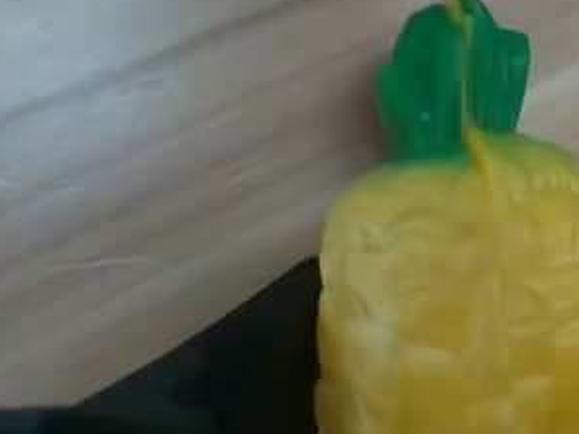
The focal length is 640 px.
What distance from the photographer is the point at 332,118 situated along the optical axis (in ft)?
0.38

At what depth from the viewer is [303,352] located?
0.280ft

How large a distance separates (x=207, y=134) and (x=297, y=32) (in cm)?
2.4

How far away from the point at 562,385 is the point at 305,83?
66mm

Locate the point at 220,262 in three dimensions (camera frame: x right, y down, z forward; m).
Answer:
(-0.011, 0.007, 0.111)

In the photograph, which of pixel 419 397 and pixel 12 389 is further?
pixel 12 389

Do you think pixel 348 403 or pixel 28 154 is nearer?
pixel 348 403

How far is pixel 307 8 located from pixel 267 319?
59mm

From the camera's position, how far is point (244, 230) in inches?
4.39

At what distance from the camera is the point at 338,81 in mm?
115

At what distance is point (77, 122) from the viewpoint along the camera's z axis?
0.11 m

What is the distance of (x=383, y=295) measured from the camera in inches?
3.13

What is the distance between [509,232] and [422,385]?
0.02 m

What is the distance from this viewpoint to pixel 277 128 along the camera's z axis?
0.370 feet

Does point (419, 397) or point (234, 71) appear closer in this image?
point (419, 397)

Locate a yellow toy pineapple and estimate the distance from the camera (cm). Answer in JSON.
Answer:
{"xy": [472, 328], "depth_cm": 7.6}

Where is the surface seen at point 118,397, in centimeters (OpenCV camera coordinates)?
(-1.6, 1.7, 6.6)

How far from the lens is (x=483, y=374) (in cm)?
7.5
